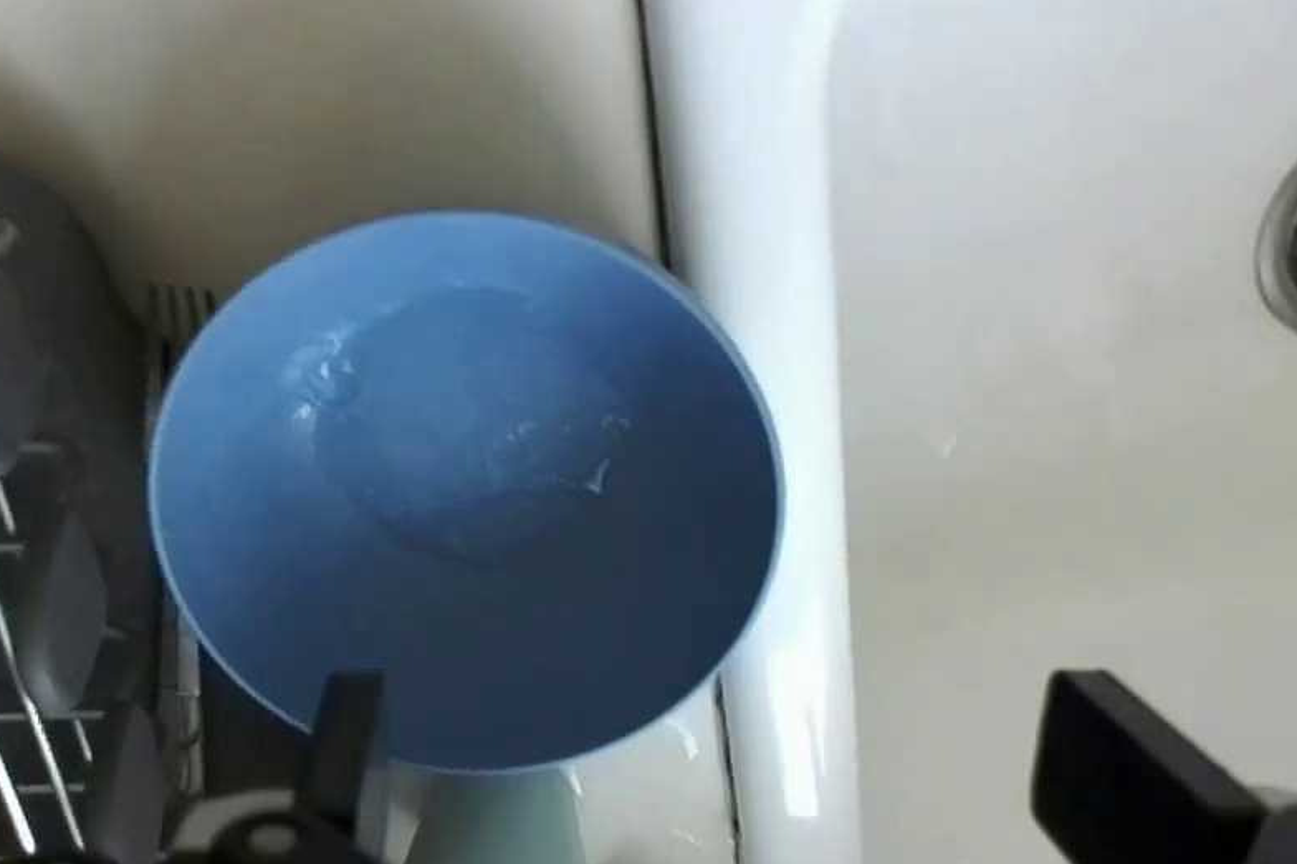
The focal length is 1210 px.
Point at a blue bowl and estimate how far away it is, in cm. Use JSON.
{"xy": [469, 467], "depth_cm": 38.8}
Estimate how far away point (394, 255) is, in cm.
31.1
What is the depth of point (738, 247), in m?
0.34
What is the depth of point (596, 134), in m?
0.34
